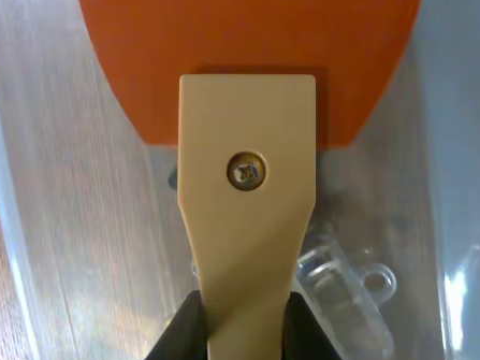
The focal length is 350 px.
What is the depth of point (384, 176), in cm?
19.9
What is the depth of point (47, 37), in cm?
20.9
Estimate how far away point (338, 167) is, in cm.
20.1
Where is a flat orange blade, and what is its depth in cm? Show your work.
Position in the image: (245, 53)
Opposite edges: (102, 68), (395, 68)
Apparent size = 395 − 102 = 293 px
Actual size ≈ 6.6 cm
Distance from the camera = focal length × actual size / apparent size = 350 × 6.6 / 293 = 7.9 cm
